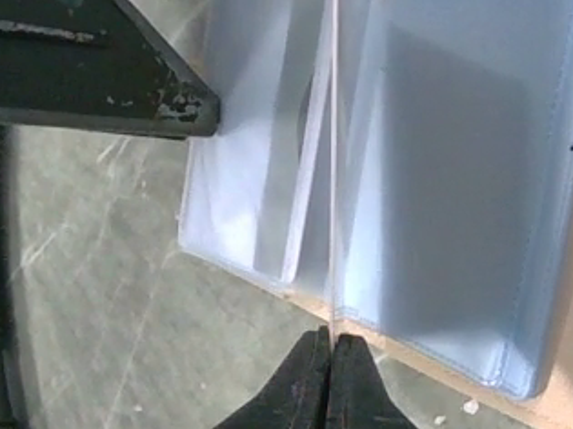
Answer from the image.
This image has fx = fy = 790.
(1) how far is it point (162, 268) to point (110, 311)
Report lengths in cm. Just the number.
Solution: 4.4
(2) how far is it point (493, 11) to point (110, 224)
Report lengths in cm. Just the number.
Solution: 19.7
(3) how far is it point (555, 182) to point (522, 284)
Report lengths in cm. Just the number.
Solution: 2.2
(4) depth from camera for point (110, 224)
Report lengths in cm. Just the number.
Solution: 32.0
